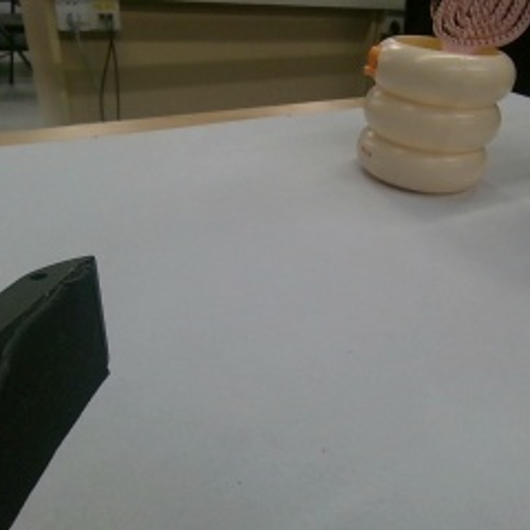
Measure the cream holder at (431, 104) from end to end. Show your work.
Real size ≈ 9.6 cm
Opposite edges: (419, 191), (444, 52)
Size in pixels = √((444 - 419)² + (191 - 52)²) = 141 px
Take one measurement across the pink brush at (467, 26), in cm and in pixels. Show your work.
Real size ≈ 6.0 cm
Opposite edges: (433, 26), (526, 26)
Size in pixels = 526 - 433 = 93 px
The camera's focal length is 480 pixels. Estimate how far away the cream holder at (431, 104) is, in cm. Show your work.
Distance = focal length · real size / size in pixels = 480 · 9.6 / 141 = 32.7 cm
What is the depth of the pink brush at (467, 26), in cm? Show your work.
Distance = focal length · real size / size in pixels = 480 · 6.0 / 93 = 31.0 cm
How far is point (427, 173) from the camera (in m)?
0.352
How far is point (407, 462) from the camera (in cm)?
17.0
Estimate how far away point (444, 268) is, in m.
0.282
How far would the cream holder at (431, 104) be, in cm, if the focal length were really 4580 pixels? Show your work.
Distance = focal length · real size / size in pixels = 4580 · 9.6 / 141 = 311.8 cm
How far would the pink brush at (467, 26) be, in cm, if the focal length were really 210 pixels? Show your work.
Distance = focal length · real size / size in pixels = 210 · 6.0 / 93 = 13.5 cm
